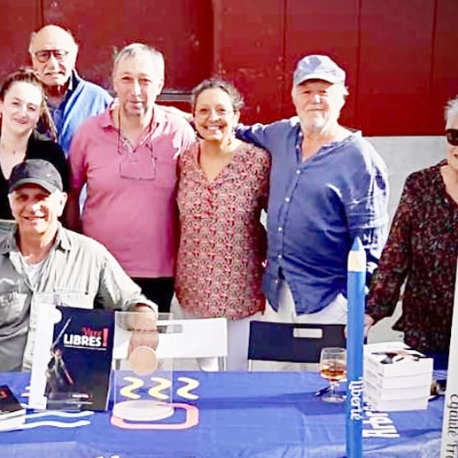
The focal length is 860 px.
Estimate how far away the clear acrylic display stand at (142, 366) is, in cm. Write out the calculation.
Edge pixels: (152, 311), (140, 422)
Real span ≈ 25.5 cm
Span in the image = √((152 - 140)² + (422 - 311)²) = 112 px
Depth = focal length · real span / span in the image = 860 · 25.5 / 112 = 195.8 cm
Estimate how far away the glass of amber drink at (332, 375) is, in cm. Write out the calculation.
Edge pixels: (333, 347), (331, 402)
Real span ≈ 13.0 cm
Span in the image = √((333 - 331)² + (402 - 347)²) = 55 px
Depth = focal length · real span / span in the image = 860 · 13.0 / 55 = 203.3 cm
